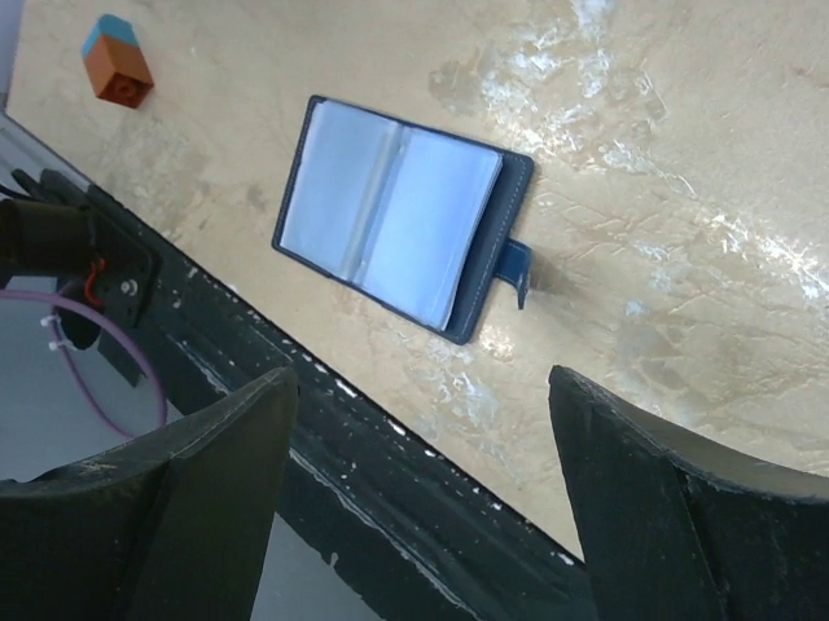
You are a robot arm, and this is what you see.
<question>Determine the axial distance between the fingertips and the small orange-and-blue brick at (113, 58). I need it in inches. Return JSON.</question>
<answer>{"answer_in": 13}</answer>
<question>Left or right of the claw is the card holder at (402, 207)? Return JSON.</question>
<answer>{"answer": "left"}</answer>
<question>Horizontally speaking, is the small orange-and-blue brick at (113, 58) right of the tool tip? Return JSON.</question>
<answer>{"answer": false}</answer>
